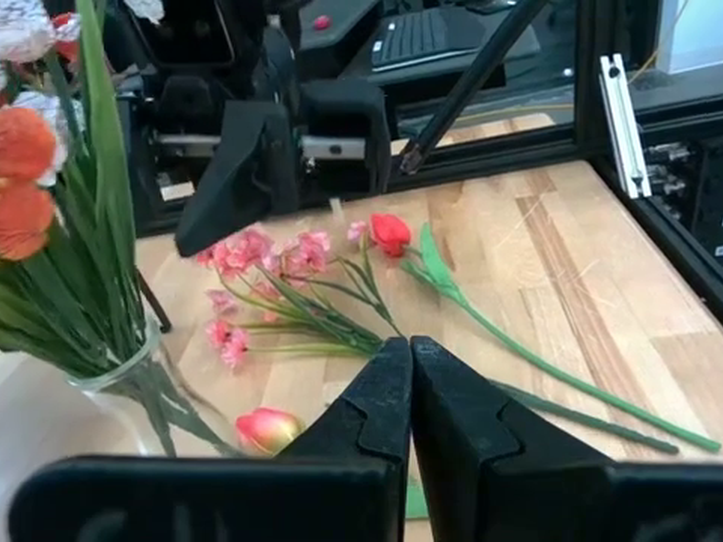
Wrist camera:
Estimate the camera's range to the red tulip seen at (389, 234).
Close to 47.9 centimeters.
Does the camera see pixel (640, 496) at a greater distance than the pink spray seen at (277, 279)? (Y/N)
N
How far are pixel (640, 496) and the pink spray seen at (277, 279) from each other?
Around 41.8 centimeters, point to point.
